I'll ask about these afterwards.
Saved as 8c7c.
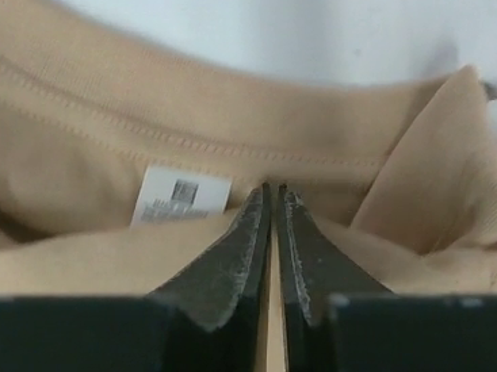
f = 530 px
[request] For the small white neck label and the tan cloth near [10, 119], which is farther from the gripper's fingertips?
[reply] the tan cloth
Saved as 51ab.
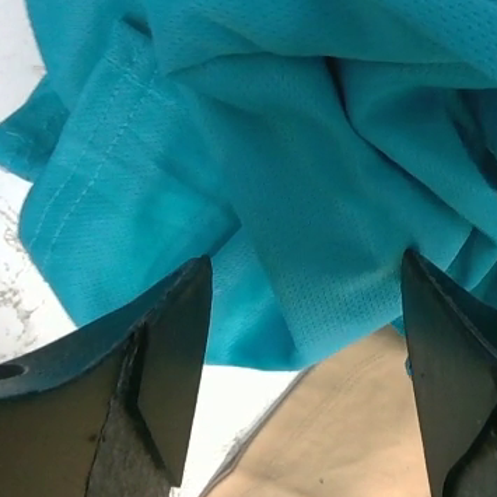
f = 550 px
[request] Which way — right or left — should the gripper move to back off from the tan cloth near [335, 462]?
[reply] left
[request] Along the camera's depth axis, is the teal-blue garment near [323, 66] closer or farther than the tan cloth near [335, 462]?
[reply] closer
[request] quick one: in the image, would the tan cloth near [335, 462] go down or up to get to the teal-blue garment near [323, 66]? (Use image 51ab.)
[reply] up
